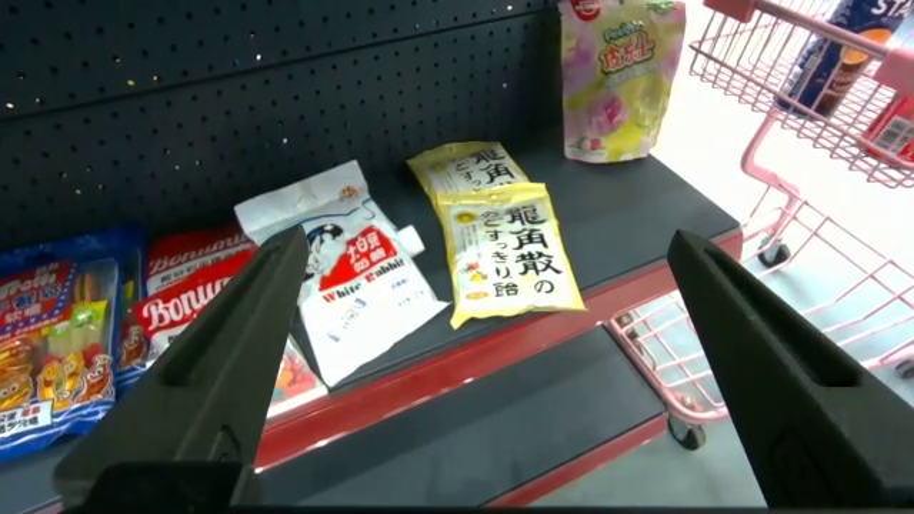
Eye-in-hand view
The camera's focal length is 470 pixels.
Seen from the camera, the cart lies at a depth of 46 in.
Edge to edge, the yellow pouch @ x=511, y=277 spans 5 in.
